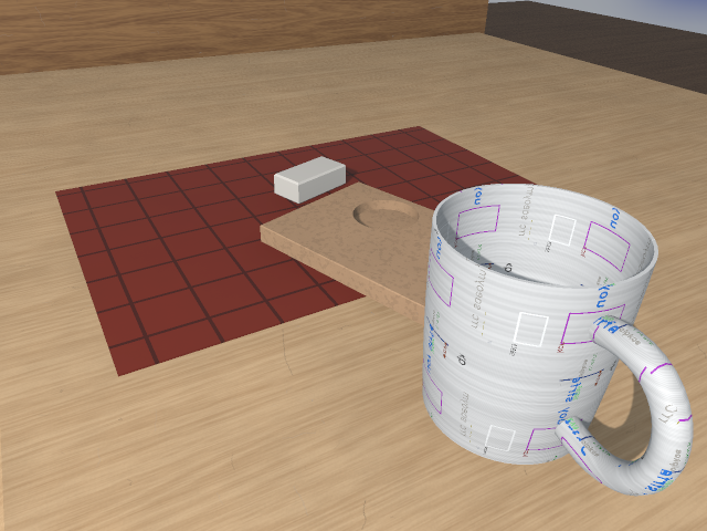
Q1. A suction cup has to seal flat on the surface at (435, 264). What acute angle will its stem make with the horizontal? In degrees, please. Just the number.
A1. 0

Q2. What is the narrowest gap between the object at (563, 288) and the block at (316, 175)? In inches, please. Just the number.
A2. 7

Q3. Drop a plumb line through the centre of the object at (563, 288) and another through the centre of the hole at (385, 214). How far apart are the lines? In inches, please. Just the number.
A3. 6

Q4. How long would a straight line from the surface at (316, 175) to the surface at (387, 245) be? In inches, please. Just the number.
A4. 4

